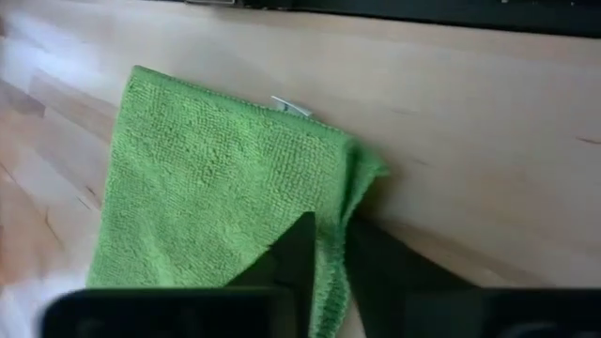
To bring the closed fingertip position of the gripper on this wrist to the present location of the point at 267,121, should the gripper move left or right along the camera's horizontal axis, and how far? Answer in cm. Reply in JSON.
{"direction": "left", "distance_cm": 2.2}

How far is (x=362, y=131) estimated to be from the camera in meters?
0.094

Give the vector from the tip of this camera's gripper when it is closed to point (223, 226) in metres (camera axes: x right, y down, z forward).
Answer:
(-0.040, 0.001, 0.005)

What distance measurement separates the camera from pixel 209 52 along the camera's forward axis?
0.425ft

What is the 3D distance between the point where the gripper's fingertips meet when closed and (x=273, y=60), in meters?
0.064

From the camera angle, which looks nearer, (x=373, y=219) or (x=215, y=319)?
(x=215, y=319)

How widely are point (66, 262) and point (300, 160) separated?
0.623 ft

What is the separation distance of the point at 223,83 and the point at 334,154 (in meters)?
0.063

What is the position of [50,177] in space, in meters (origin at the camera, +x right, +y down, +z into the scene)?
(-0.175, 0.004, 0.208)

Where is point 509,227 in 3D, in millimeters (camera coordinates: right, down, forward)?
(51, 14, 75)

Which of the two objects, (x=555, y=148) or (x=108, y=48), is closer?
(x=555, y=148)

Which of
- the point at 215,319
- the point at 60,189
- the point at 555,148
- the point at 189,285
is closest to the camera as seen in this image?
the point at 215,319

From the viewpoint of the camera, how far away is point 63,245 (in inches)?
7.72

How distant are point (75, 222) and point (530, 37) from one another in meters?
0.237

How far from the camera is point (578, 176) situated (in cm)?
6.8

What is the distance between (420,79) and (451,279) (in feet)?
0.178

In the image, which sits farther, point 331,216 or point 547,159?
point 331,216

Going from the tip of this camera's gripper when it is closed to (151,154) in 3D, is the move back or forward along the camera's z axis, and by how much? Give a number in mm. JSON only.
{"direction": "forward", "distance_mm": 24}

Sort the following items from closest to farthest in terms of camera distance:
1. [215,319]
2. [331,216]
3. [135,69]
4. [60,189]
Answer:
[215,319], [331,216], [135,69], [60,189]

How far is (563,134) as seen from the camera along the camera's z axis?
0.229ft

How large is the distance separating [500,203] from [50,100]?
0.881 ft

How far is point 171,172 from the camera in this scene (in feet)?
0.422

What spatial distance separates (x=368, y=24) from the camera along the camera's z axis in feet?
0.308

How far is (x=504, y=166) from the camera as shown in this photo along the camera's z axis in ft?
0.247

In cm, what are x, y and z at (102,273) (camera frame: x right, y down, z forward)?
(-10.4, 5.3, 15.7)

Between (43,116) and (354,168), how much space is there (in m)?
0.239

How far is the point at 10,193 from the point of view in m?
0.242
